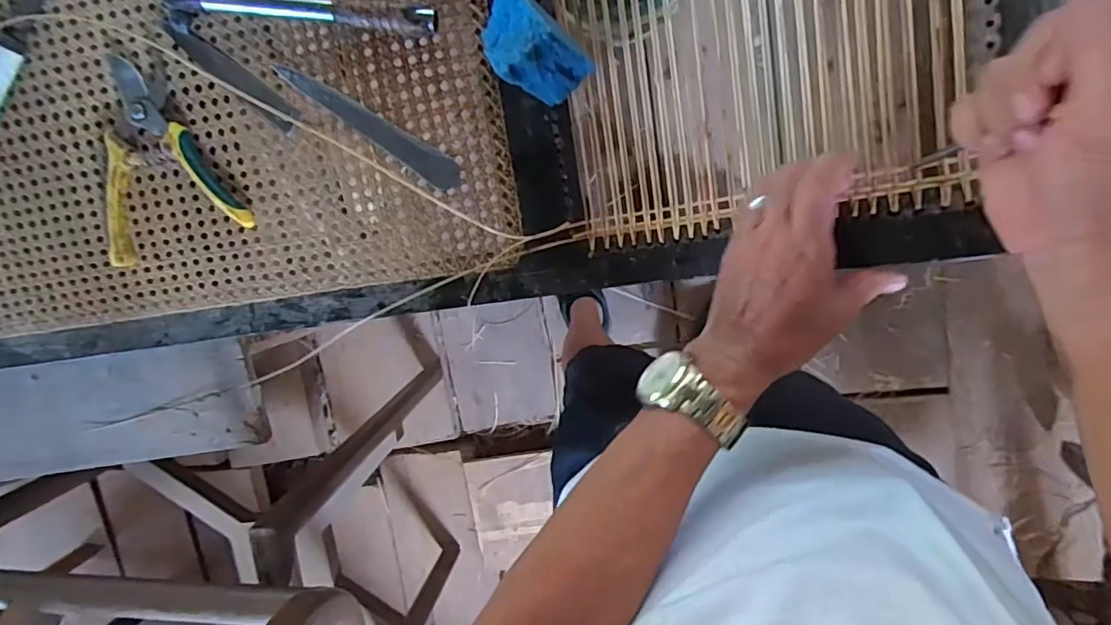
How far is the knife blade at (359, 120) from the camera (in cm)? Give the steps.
Edges: (282, 66), (456, 187)
True size across the line of sight ≈ 19.3 cm
Size in the image = √((456 - 282)² + (187 - 66)²) = 212 px
Focal length ≈ 560 px
Distance = focal length × true size / size in the image = 560 × 19.3 / 212 = 51.0 cm
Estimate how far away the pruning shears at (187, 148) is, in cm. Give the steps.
Edges: (119, 55), (119, 267)
True size across the line of sight ≈ 19.5 cm
Size in the image = 267 - 55 = 212 px
Distance = focal length × true size / size in the image = 560 × 19.5 / 212 = 51.5 cm
